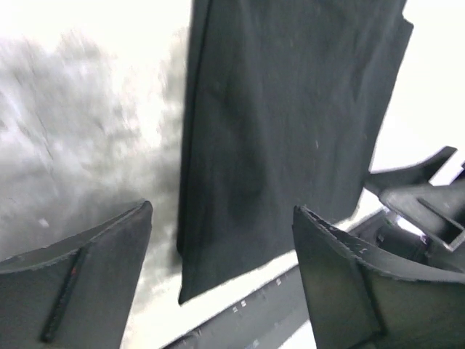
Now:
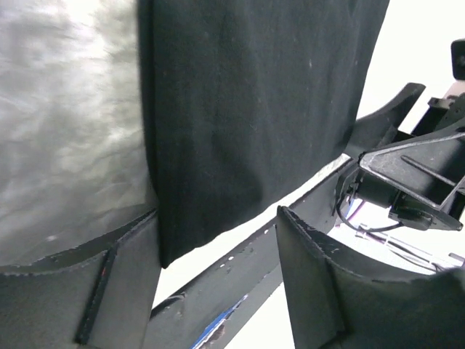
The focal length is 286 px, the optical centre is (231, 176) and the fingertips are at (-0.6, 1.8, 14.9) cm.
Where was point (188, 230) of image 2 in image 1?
[203, 275]
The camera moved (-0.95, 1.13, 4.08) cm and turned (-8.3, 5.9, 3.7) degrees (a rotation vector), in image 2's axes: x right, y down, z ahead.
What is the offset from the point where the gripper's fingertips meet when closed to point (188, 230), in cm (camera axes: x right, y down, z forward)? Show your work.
Match in image 1: (203, 275)
Lens distortion: small
Without the rotation = (203, 275) rotated by (8.3, -5.9, -3.7) degrees = (180, 234)
Shift in x = 180 - 188 = -8 px, too small to triangulate
Depth ≈ 15.1 cm
Right of the camera = (x - centre x) * depth / focal length = (188 - 231) * 15.1 / 286 = -2.3 cm
Down from the camera = (y - centre y) * depth / focal length = (230 - 176) * 15.1 / 286 = 2.9 cm
Offset = (right, down, depth) - fingertips = (-2.3, 2.9, 15.1) - (-0.6, 1.8, 14.9) = (-1.7, 1.1, 0.2) cm
Is that point where the fingertips would close? yes
